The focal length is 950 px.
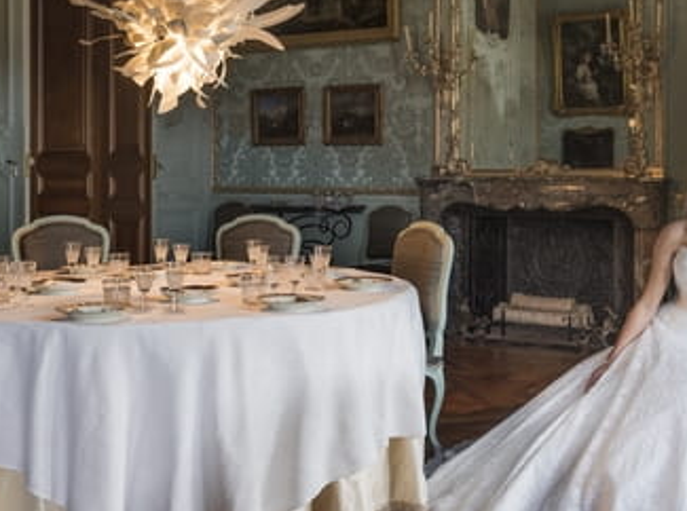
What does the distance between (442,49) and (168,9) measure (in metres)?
4.14

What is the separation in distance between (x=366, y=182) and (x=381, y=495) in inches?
179

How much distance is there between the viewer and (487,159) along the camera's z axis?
6993 mm

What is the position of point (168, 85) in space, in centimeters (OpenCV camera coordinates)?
(-63, -61, 342)

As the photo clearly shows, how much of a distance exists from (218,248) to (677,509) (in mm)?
2767

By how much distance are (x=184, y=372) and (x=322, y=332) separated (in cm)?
42

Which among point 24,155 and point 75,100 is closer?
point 24,155

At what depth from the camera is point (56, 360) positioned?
8.70 ft

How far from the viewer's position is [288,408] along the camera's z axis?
9.12 ft

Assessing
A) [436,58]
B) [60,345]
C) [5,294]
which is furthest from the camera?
[436,58]

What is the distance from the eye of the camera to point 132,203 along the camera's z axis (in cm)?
776

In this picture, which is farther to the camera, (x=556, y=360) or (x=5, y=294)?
(x=556, y=360)

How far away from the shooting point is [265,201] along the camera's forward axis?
8.17 meters

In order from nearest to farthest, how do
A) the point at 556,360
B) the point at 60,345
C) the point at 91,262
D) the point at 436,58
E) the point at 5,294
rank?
the point at 60,345 → the point at 5,294 → the point at 91,262 → the point at 556,360 → the point at 436,58

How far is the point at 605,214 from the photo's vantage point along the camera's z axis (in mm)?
6451

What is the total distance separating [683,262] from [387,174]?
442 cm

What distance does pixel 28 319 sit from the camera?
2759mm

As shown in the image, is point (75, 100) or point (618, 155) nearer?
point (618, 155)

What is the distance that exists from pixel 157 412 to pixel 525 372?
342cm

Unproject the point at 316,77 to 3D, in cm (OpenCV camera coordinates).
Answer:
(-23, -149, 787)

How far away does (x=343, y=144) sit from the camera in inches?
304

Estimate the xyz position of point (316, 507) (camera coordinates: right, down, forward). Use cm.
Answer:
(-8, 79, 308)

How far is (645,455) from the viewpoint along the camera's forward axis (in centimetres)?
283
